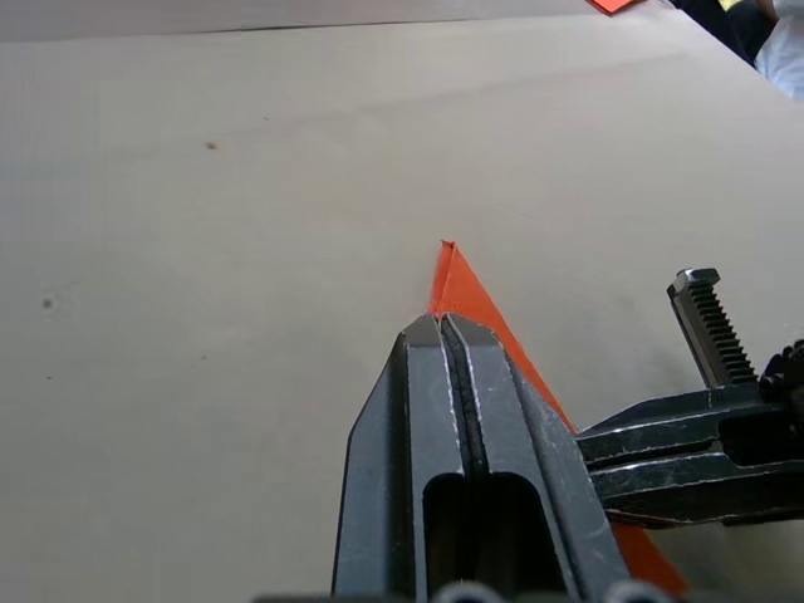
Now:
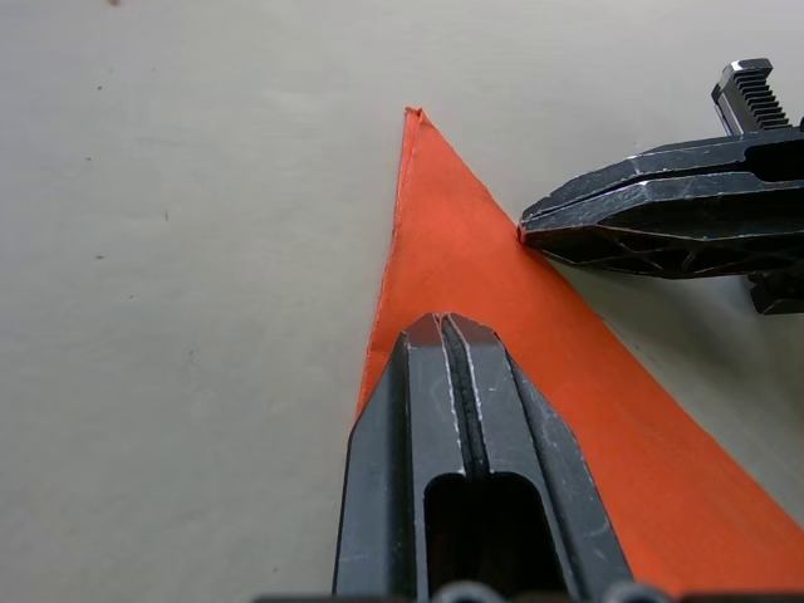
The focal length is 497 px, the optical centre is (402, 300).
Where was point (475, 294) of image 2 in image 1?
hidden
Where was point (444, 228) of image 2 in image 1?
hidden
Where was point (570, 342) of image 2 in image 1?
hidden
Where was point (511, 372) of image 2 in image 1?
on the gripper
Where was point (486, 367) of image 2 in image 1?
on the gripper
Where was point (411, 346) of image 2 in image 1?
on the gripper
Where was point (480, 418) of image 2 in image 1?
on the gripper
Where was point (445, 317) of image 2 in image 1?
on the gripper
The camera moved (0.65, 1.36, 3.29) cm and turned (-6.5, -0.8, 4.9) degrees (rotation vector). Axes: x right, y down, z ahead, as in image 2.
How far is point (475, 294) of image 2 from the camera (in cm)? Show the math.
Match in image 1: hidden, so can't triangulate
Estimated depth ≈ 11.3 cm
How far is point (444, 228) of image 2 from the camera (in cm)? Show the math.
Match in image 1: hidden, so can't triangulate
Estimated depth ≈ 12.2 cm
